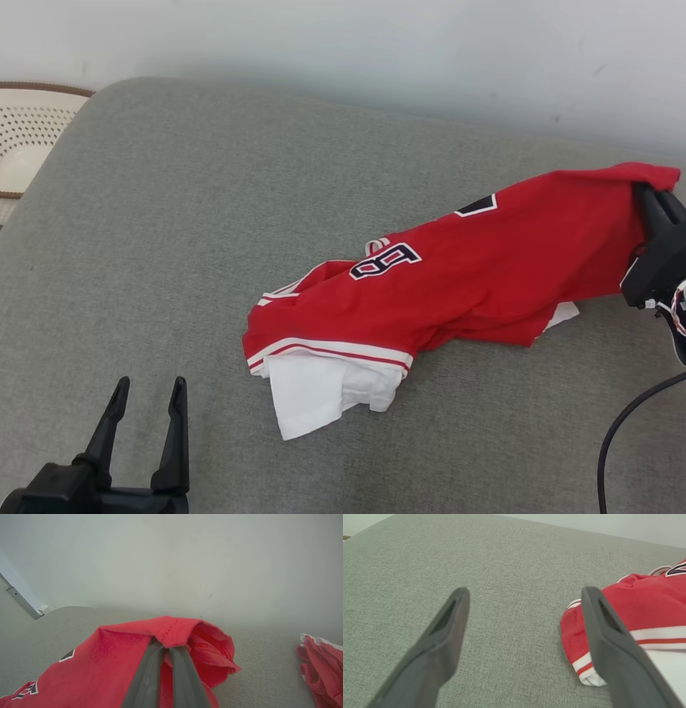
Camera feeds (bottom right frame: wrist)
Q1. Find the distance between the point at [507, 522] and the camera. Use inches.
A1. 17.2 inches

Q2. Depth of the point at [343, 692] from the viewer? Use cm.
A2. 20.3 centimeters

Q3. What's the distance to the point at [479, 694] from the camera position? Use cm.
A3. 20.7 centimeters

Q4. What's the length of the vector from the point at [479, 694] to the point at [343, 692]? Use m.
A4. 0.092 meters

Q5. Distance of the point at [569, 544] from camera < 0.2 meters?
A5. no

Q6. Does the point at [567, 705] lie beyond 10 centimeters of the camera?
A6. yes

